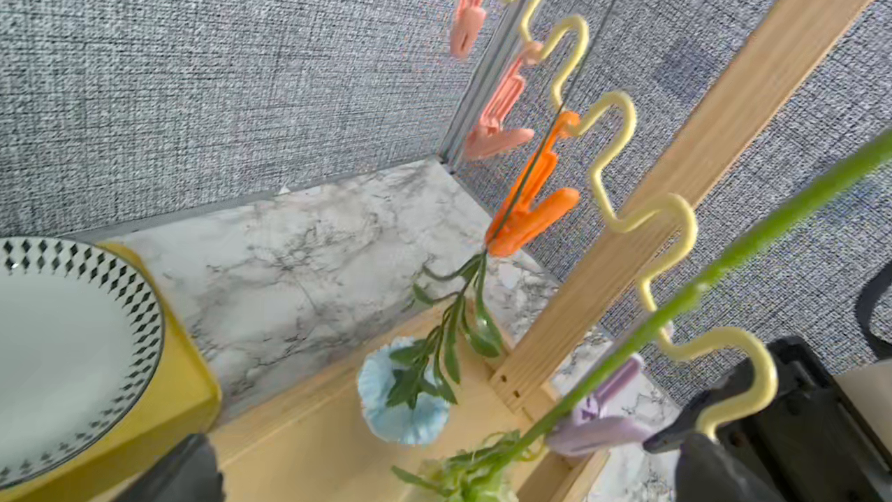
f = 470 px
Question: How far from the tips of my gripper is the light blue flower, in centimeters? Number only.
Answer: 23.6

